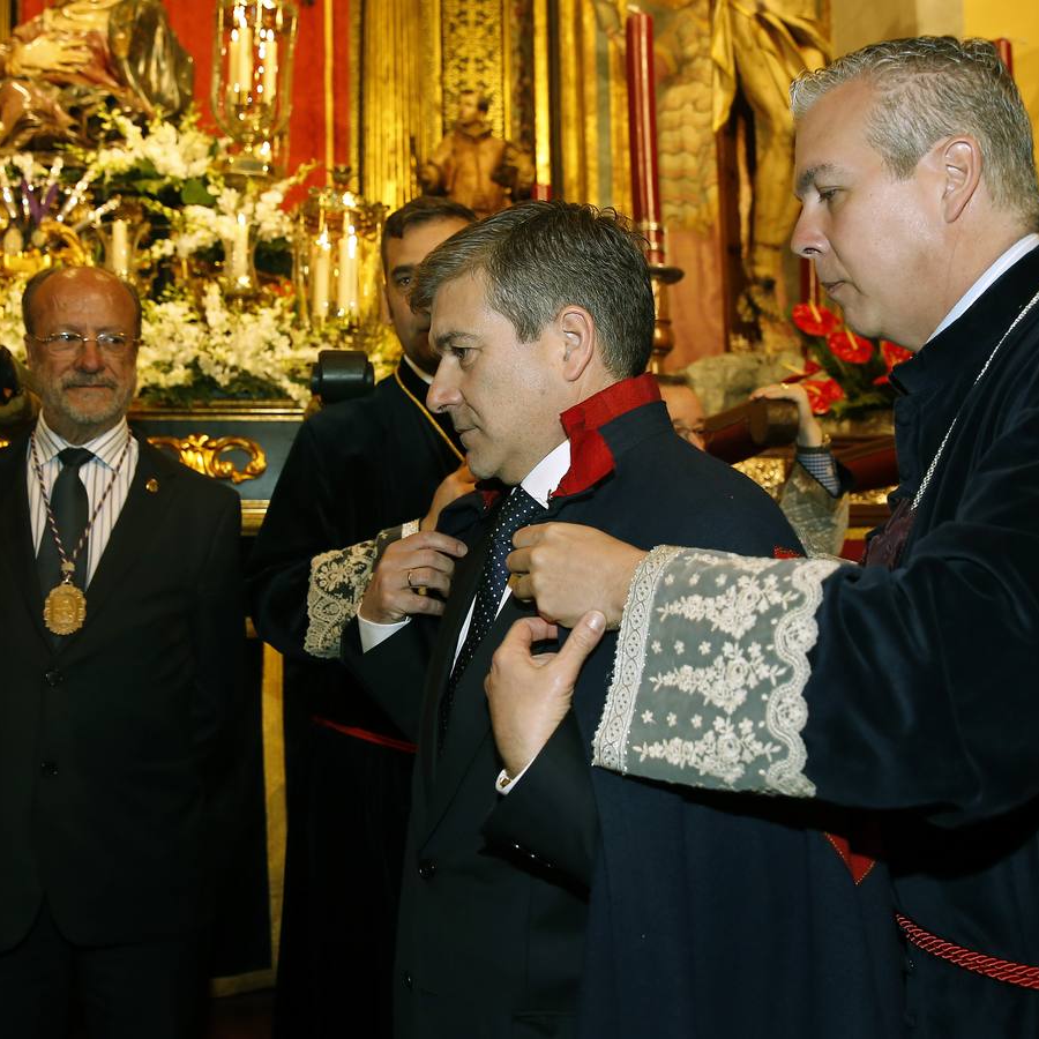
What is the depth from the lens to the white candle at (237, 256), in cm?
481.2
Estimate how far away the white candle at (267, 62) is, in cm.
526.2
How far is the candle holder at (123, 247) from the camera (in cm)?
488.7
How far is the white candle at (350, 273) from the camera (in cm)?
460.5
